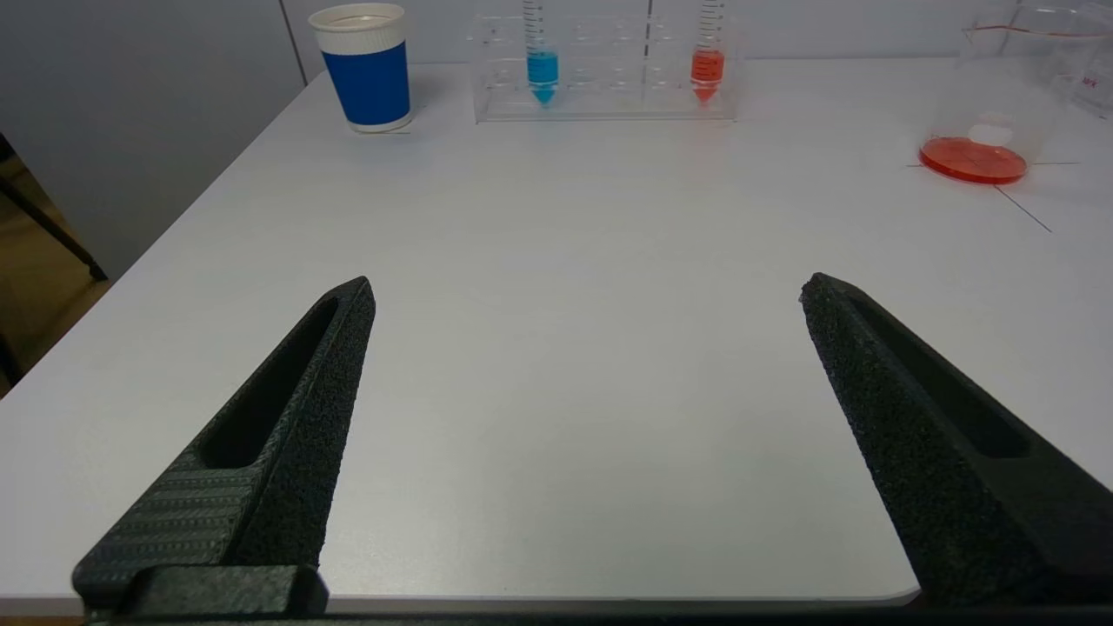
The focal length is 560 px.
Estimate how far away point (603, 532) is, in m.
0.22
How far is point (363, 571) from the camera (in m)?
0.21
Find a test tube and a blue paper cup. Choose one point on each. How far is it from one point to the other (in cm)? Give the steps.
Test tube: pixel (543, 63), depth: about 49.9 cm
Blue paper cup: pixel (361, 36), depth: about 45.1 cm
Gap across the image: about 14.7 cm
Depth gap = 49.9 - 45.1 = 4.8 cm
Total distance = sqrt(gap across the image^2 + depth gap^2) = sqrt(14.7^2 + 4.8^2) = 15.5 cm
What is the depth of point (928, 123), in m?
0.51
